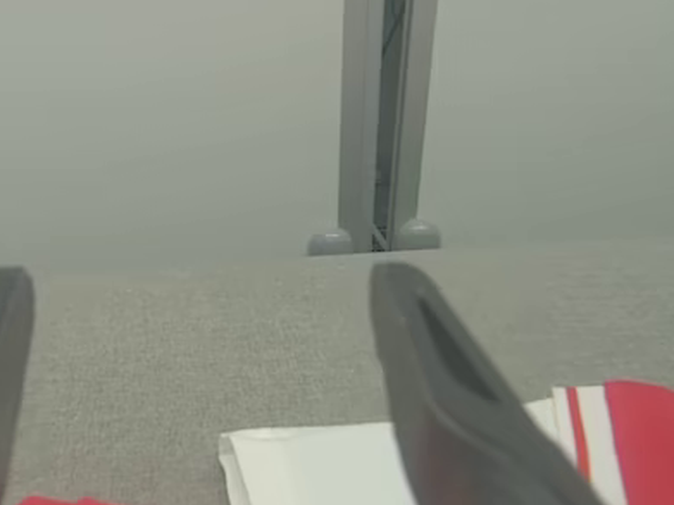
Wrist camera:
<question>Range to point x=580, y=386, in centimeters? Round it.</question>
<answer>31</answer>
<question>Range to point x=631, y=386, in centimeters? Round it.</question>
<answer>31</answer>
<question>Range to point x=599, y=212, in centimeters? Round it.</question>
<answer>78</answer>
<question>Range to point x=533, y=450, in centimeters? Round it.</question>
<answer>8</answer>
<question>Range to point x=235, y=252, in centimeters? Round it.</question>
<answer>74</answer>
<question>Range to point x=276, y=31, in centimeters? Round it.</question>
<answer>65</answer>
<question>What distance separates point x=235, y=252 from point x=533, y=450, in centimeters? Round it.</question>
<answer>67</answer>
